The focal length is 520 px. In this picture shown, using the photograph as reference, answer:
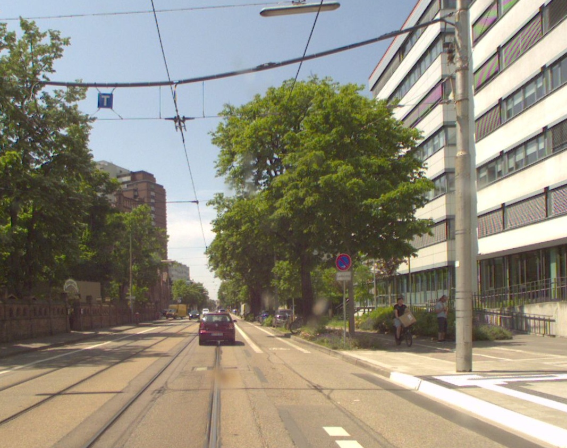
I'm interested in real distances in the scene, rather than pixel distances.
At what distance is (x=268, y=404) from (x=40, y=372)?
765 centimetres

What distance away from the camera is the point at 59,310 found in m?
33.7

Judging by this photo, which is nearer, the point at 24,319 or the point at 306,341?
the point at 306,341

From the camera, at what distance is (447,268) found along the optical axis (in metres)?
36.3

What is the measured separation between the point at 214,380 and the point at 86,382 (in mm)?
2816

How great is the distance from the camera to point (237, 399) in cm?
828

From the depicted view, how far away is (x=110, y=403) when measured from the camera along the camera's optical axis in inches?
312

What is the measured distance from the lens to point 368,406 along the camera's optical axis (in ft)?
26.6

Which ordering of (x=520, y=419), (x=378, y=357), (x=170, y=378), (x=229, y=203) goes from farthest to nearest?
(x=229, y=203), (x=378, y=357), (x=170, y=378), (x=520, y=419)

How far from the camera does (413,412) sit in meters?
7.67

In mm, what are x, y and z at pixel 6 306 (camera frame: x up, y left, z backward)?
(-4090, 14414, -24705)

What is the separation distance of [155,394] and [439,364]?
23.8 feet

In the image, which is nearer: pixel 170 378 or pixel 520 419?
pixel 520 419

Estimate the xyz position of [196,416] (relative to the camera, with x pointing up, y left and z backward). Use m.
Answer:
(-2.67, 1.24, -6.88)

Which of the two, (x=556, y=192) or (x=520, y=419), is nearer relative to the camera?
(x=520, y=419)

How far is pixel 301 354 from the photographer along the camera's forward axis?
678 inches

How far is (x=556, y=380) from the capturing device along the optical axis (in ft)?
31.9

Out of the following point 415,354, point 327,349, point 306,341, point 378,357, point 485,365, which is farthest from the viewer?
point 306,341

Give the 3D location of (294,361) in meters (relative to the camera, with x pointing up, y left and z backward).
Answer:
(-4.00, -0.26, -14.97)

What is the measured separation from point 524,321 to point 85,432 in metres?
20.9

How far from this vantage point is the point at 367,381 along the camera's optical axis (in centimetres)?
1085

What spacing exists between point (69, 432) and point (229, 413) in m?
2.31

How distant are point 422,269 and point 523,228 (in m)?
9.97
